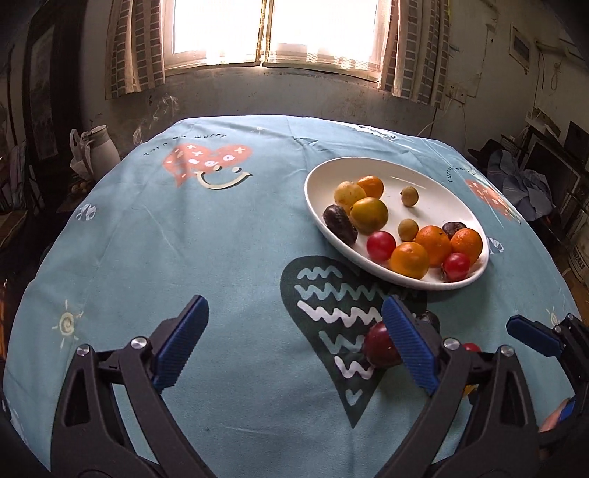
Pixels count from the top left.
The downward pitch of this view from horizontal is 46 deg.
